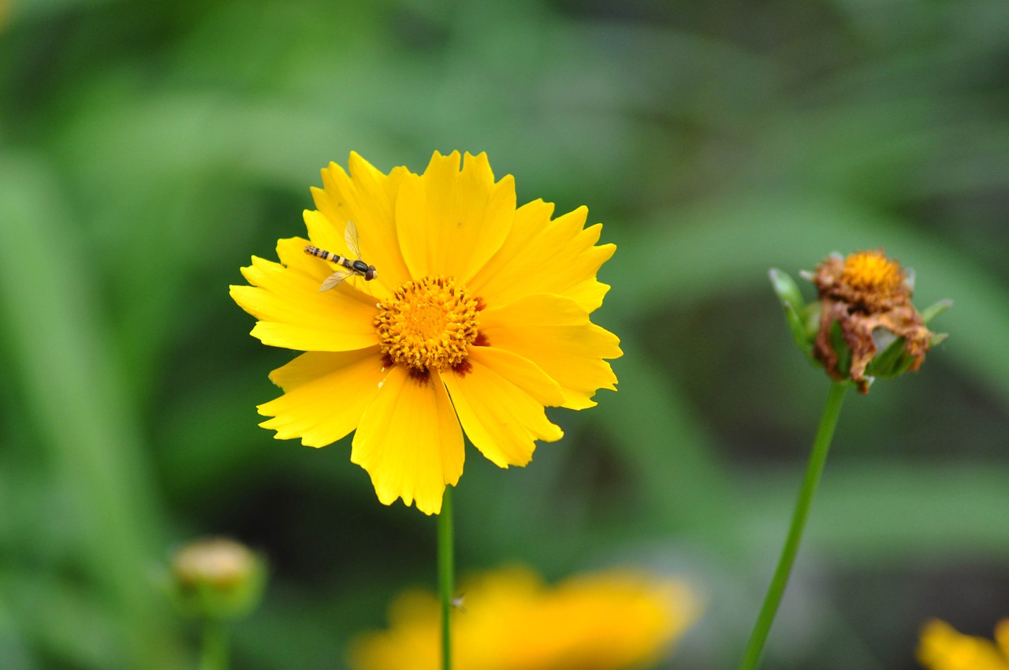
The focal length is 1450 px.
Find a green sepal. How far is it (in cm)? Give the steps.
Pixel: (793, 309)
Opposite edges: (776, 267), (811, 359)
Size in the image = sqrt((811 - 776)^2 + (359 - 267)^2) = 98 px
Real size: about 1.3 cm
Distance = focal length * real size / size in the image = 1450 * 1.3 / 98 = 19.2 cm
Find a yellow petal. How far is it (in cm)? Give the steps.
Pixel: (303, 305)
Opposite edges: (242, 273), (377, 340)
Size in the image = sqrt((377 - 242)^2 + (340 - 273)^2) = 151 px
Real size: about 2.1 cm
Distance = focal length * real size / size in the image = 1450 * 2.1 / 151 = 20.2 cm
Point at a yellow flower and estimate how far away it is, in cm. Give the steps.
Pixel: (431, 321)
Opposite edges: (252, 334), (601, 303)
Size in the image = sqrt((601 - 252)^2 + (334 - 303)^2) = 350 px
Real size: about 4.8 cm
Distance = focal length * real size / size in the image = 1450 * 4.8 / 350 = 19.9 cm
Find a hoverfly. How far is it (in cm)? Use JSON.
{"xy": [344, 260], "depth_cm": 19.8}
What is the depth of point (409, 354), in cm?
20.2
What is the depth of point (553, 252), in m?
0.201
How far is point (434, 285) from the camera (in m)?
0.206
